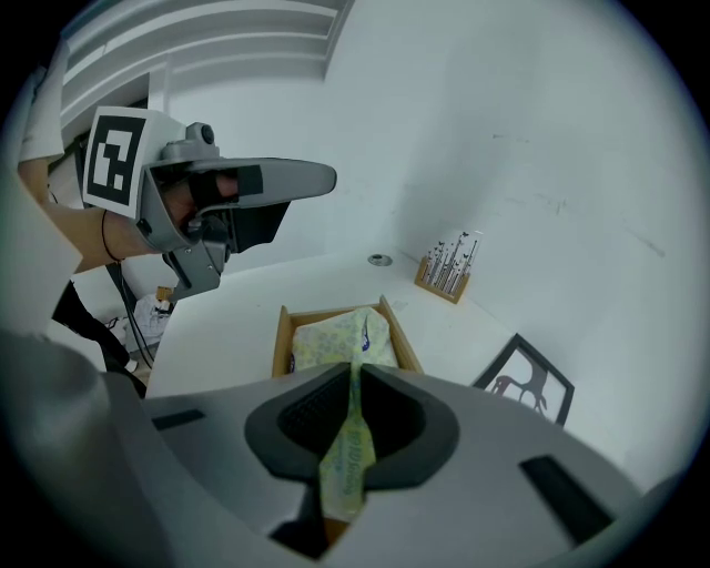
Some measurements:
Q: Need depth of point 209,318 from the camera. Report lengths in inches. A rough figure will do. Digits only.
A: 10
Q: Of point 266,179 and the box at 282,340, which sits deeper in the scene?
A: box at 282,340
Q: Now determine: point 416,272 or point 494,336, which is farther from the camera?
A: point 416,272
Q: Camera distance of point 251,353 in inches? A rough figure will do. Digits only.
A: 8
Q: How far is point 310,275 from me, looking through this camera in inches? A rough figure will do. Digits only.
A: 14
